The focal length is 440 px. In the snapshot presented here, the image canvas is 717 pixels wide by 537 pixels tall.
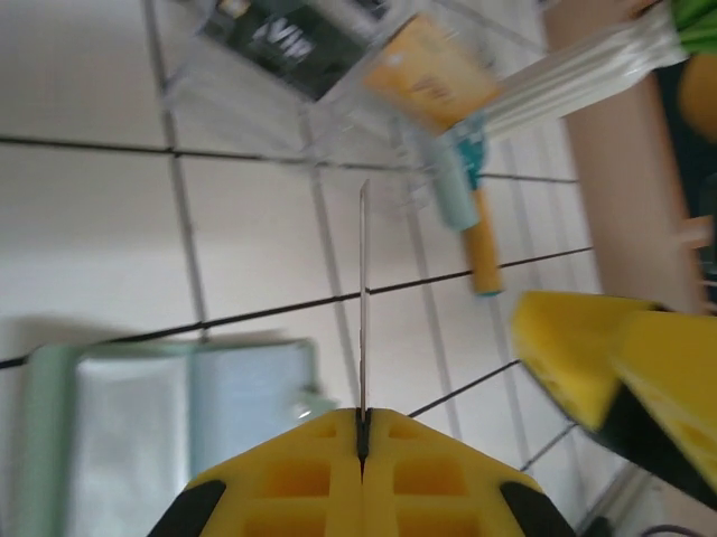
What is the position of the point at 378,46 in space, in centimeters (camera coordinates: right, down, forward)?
(1.3, -13.7, 26.9)

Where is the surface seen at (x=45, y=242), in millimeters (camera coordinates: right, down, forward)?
(-144, -13, 203)

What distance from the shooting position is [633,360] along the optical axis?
10.9 centimetres

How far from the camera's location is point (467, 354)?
40.3cm

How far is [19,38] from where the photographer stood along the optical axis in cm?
20.9

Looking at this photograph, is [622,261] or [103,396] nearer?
[103,396]

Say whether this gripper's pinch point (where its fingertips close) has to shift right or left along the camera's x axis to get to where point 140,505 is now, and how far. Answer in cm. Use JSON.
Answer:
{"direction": "left", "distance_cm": 10.2}

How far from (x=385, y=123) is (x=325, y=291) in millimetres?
162

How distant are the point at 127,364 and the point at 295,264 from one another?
0.12 m

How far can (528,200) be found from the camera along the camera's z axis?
535 millimetres

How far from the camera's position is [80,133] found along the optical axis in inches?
8.66

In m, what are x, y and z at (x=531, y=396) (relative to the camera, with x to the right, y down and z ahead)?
(0.184, 0.132, 0.464)

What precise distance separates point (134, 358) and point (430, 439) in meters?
0.19

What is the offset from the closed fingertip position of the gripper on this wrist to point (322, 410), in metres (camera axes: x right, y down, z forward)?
(-0.022, 0.050, 0.175)

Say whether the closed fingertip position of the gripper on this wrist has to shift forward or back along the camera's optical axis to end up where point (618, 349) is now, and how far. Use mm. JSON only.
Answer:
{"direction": "forward", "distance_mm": 18}

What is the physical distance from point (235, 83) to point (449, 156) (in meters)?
0.19

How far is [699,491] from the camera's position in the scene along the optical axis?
151 mm

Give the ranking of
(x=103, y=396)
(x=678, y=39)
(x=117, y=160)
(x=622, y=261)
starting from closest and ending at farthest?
(x=103, y=396) → (x=117, y=160) → (x=678, y=39) → (x=622, y=261)

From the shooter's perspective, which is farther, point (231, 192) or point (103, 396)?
point (231, 192)

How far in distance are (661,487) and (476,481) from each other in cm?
79.6

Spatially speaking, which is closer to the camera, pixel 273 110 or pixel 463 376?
pixel 273 110

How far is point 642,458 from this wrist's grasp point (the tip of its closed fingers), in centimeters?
14.3

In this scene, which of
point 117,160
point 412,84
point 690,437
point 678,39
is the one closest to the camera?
point 690,437

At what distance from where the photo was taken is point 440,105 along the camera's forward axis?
1.044 ft

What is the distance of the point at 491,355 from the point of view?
427 millimetres

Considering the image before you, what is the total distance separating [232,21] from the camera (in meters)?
0.24

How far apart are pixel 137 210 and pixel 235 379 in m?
0.10
